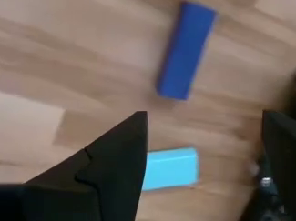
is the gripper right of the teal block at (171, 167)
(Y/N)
Y
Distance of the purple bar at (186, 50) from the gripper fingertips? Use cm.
About 12.8 cm from the purple bar at (186, 50).
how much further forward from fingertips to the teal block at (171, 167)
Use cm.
12.0 cm ahead.
